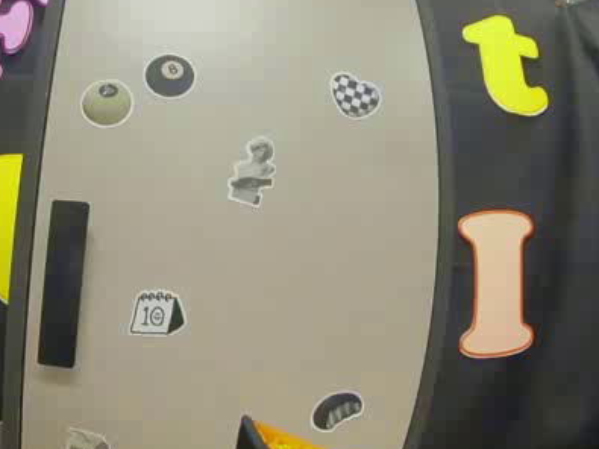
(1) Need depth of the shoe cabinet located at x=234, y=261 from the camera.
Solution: I'd say 38.1 cm.
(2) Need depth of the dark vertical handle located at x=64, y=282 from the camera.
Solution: I'd say 33.7 cm.
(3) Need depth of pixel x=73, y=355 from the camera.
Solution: I'd say 33.6 cm.
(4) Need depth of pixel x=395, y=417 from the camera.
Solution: I'd say 40.9 cm.
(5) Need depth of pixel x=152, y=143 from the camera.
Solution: I'd say 37.1 cm.
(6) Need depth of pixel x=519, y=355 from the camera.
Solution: I'd say 78.6 cm.
